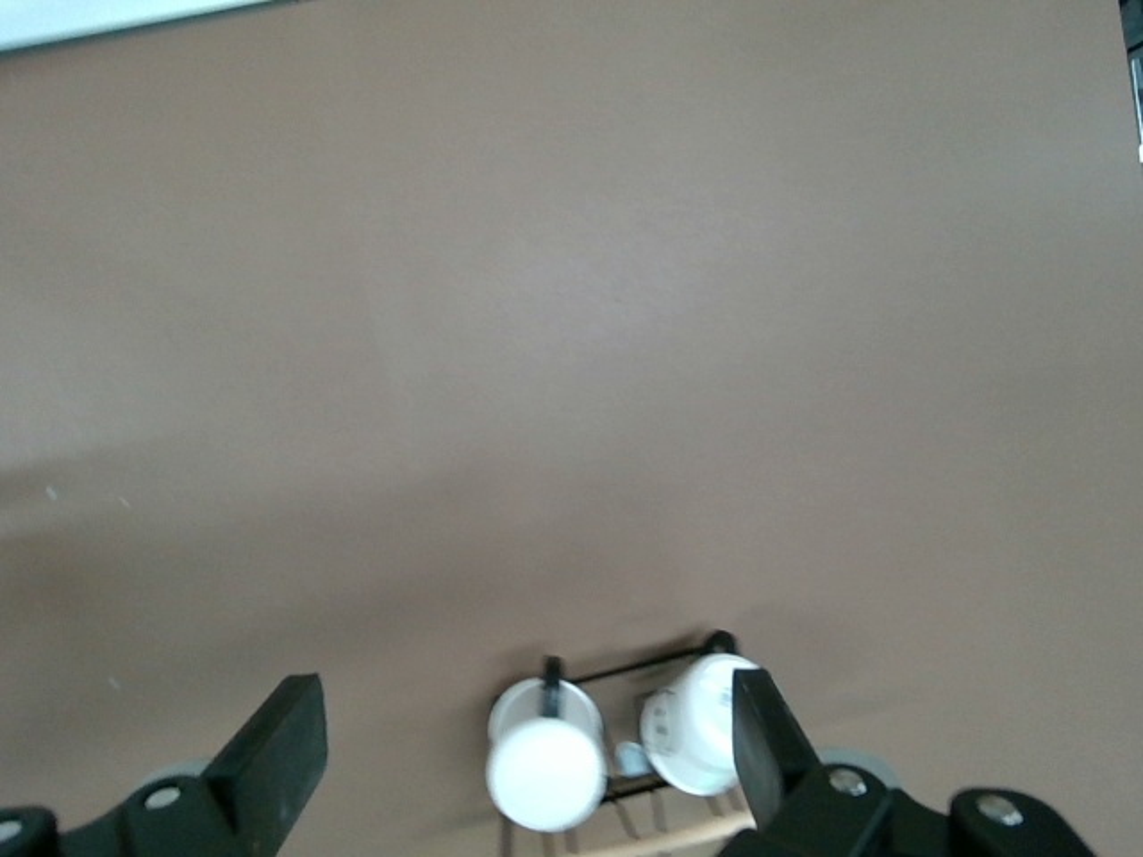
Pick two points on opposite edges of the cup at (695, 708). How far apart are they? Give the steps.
Real span ≈ 11.8 cm
Edge pixels: (681, 790), (705, 655)
Span in pixels = √((705 − 681)² + (790 − 655)²) = 137 px
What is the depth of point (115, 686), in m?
0.637
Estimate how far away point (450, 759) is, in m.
0.663
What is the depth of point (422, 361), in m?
0.631
